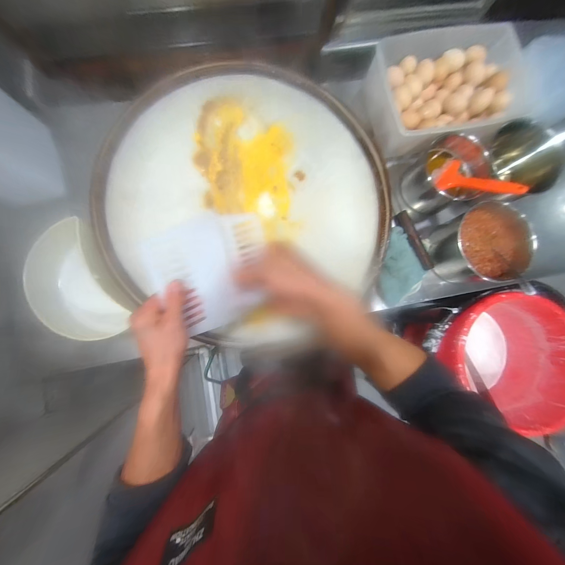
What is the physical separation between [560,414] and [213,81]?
3.914 ft

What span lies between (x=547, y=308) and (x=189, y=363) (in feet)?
4.395

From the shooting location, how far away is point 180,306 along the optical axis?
1.065 feet

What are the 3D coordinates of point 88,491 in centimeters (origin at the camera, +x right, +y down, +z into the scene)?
(-34.5, 37.1, 43.1)

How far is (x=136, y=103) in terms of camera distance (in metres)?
0.506

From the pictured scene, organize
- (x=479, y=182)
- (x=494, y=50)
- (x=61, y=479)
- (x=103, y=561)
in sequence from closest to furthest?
(x=103, y=561) < (x=61, y=479) < (x=479, y=182) < (x=494, y=50)

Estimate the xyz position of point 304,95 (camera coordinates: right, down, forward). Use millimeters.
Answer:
(50, -431, 560)

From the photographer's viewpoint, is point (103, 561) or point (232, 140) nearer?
point (103, 561)

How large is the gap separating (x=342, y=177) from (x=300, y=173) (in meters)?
0.095

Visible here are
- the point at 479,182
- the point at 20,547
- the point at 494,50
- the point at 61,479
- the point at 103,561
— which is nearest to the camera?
the point at 103,561

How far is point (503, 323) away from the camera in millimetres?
804

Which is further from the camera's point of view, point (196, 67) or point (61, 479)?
point (196, 67)

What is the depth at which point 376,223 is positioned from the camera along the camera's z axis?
1.744 ft

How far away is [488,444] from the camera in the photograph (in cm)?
22.8

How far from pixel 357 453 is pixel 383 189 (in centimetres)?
50.7

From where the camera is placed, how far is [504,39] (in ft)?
1.846

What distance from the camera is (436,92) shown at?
600 mm

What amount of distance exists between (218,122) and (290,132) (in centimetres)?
16.1

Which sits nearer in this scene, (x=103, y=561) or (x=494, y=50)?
(x=103, y=561)

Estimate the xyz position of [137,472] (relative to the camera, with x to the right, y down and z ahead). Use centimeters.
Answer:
(-17.7, 23.3, 29.8)

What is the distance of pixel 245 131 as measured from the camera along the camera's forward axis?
55.0 cm

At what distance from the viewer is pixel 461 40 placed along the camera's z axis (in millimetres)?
596

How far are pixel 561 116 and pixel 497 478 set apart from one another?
0.824m
